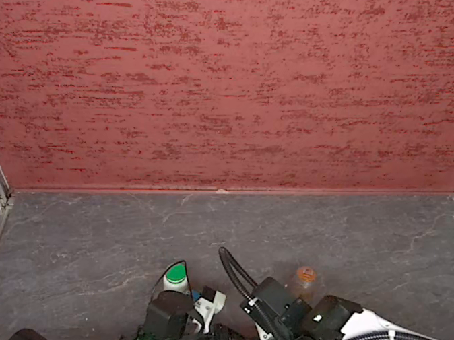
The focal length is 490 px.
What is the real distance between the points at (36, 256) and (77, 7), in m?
0.536
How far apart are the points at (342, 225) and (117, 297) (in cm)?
55.7
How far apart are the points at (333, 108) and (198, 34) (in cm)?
33.8
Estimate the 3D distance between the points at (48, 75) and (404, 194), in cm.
89.2
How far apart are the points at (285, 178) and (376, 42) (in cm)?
39.4
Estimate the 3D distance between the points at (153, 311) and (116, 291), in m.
0.352
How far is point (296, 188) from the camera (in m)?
1.266
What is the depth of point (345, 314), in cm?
59.9
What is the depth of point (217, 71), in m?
0.999
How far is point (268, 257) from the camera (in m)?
1.120
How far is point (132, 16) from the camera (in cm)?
90.8
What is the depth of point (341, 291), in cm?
105.5
